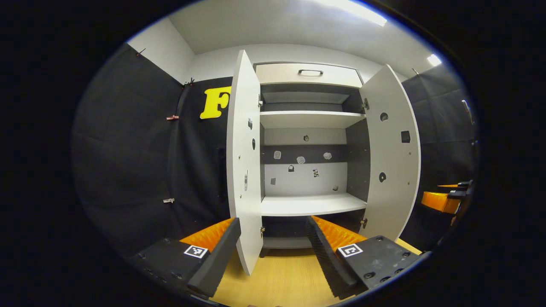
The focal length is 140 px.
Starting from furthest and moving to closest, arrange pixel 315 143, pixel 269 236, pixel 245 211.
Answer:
pixel 315 143 > pixel 269 236 > pixel 245 211

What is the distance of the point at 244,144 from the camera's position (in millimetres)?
315

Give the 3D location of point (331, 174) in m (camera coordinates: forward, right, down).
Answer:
(0.674, 0.319, 0.115)

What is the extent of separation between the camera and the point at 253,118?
391 millimetres

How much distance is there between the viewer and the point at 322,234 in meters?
0.10

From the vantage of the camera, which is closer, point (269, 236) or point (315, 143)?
point (269, 236)

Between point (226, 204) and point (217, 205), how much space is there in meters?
0.07

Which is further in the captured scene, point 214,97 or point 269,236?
point 214,97

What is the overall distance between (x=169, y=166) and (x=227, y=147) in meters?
0.83

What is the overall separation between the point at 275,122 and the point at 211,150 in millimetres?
454

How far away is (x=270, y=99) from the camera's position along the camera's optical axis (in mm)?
655

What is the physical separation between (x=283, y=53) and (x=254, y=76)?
2.830ft

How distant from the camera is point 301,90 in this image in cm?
53.2

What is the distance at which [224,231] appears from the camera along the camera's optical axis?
0.11m

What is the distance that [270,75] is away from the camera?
0.47 metres

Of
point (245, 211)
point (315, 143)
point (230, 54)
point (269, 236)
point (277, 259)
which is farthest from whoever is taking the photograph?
point (230, 54)

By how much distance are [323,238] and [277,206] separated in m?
0.48

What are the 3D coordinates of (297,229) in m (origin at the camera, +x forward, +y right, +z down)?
(0.606, 0.130, 0.436)

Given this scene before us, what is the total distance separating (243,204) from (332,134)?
622 millimetres

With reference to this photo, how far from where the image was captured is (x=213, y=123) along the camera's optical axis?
2.638ft

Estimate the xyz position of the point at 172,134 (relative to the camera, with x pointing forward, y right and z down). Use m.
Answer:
(0.783, -0.719, -0.173)

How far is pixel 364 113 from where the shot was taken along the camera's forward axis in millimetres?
439

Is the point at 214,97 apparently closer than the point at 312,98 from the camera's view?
No
